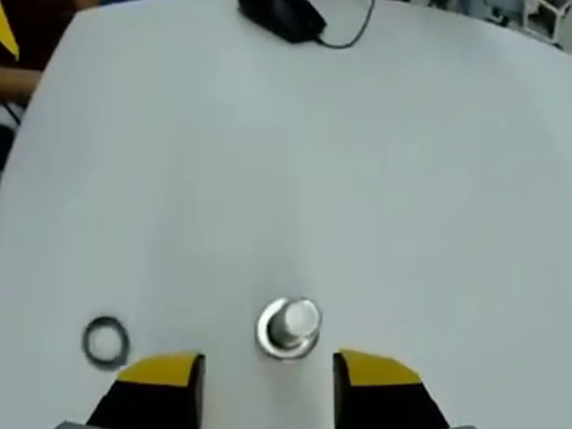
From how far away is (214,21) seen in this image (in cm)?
32.4

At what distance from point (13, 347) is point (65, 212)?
11.1 cm

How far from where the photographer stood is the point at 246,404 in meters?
0.175

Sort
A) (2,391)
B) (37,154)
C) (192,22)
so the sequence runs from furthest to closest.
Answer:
(192,22) → (37,154) → (2,391)

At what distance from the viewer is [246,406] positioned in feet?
0.572

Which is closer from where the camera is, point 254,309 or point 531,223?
point 254,309

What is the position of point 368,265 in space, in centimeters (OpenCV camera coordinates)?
(5.6, 3.4, 22.0)

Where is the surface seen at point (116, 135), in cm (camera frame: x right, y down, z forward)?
(-13.9, -6.5, 24.7)

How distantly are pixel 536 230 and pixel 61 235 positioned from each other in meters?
0.397

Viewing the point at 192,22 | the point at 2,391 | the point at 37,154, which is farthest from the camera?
the point at 192,22

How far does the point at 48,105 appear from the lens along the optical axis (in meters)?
0.258

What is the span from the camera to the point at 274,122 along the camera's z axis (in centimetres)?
26.4

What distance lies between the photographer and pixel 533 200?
26.1 centimetres

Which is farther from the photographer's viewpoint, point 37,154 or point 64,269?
point 37,154

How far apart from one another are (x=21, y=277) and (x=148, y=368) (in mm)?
183

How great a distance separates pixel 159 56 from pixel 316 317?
0.951 feet

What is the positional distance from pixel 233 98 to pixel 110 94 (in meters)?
0.118

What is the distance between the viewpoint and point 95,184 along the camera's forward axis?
0.742 feet

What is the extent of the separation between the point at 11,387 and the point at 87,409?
2.60 inches

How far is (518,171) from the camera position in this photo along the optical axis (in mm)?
274

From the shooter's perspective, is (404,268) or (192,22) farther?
(192,22)

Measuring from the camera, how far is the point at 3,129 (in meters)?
0.395

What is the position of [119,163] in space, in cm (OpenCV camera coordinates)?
(-12.8, -3.9, 23.6)
